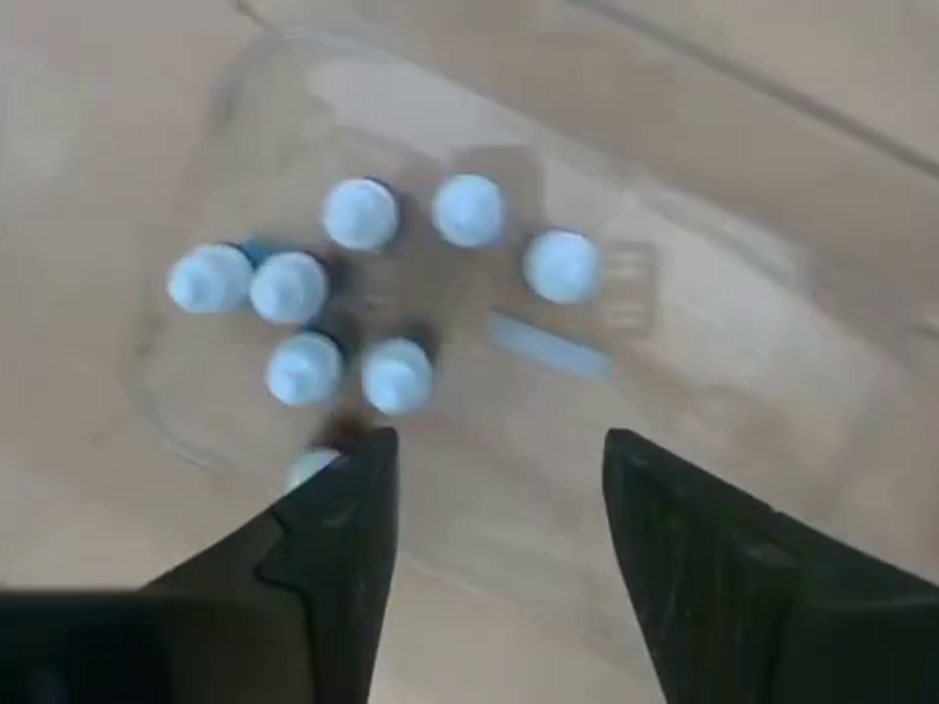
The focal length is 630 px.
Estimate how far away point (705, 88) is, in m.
0.183
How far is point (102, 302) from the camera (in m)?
0.209
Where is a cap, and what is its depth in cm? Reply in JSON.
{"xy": [470, 208], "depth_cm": 15.5}
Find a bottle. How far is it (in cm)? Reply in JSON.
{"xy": [210, 274], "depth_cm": 15.8}
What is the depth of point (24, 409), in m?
0.220
